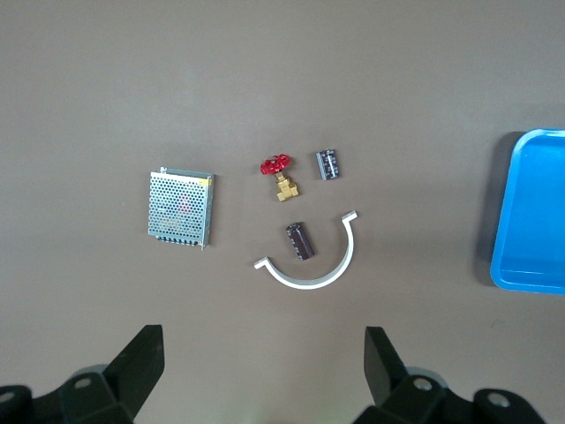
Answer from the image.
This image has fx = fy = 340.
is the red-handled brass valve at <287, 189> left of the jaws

no

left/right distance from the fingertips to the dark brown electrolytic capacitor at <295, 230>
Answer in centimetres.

right: 2.7

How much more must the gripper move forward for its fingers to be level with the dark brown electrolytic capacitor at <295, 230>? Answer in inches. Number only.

16.8

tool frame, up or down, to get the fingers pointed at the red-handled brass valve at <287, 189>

up

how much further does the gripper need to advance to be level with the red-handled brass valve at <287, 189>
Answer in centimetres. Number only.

41.6

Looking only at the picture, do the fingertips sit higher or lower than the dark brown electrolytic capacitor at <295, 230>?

lower

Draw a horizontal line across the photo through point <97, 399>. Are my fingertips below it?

no

